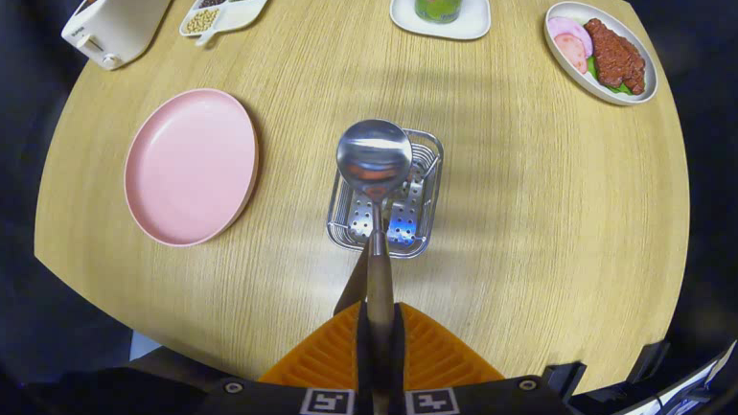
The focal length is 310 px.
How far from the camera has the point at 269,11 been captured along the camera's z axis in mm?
369

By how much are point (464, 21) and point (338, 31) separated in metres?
0.170

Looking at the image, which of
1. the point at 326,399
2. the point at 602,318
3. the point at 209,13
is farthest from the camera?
the point at 209,13

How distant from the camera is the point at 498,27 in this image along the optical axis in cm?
33.1

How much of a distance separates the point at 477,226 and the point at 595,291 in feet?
0.595

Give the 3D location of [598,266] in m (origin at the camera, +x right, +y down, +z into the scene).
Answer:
(0.264, 0.088, 0.290)

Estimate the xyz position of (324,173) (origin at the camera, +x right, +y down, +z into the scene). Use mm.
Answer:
(-47, -40, 329)

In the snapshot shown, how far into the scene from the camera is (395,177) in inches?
6.73

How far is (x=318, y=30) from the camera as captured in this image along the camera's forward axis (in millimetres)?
355

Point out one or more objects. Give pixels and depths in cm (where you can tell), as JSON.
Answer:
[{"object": "round pink plate", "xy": [192, 168], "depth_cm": 33.6}, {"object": "silver wire cutlery holder", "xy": [424, 200]}, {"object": "white divided dish", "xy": [231, 3], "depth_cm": 36.1}, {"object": "white square coaster", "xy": [440, 24], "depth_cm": 33.7}, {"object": "shiny metal spoon", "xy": [375, 159], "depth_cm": 16.9}, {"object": "cream toaster", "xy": [118, 13]}]

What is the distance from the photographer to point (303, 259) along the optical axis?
32.2 centimetres

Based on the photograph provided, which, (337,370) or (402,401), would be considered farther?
(337,370)

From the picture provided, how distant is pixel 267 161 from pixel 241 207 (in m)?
0.068

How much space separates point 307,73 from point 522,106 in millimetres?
265

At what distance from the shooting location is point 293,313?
317mm

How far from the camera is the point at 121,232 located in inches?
13.69

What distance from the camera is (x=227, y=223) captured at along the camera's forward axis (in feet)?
1.004

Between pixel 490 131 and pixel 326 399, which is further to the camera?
pixel 490 131
